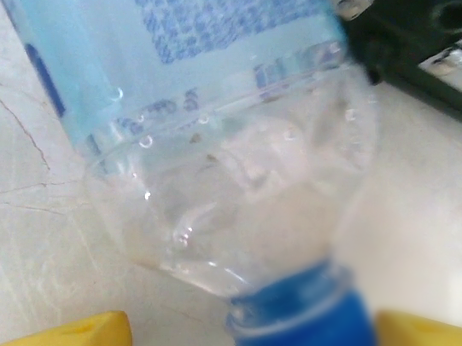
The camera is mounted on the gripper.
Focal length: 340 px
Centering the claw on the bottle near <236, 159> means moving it 0.3 centimetres left and 5.5 centimetres up.
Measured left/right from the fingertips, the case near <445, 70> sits 5.6 centimetres right.
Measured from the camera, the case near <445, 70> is 9.5 centimetres away.
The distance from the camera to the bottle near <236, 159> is 5.2 centimetres.
